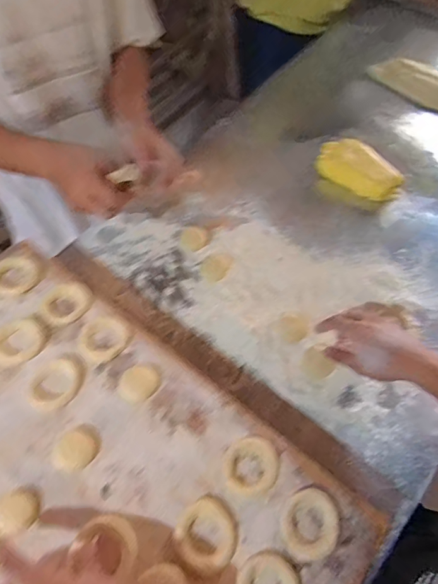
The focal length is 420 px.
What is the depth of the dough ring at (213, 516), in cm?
43.7
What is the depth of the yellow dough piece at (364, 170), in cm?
76.3
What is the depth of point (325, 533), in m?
0.439
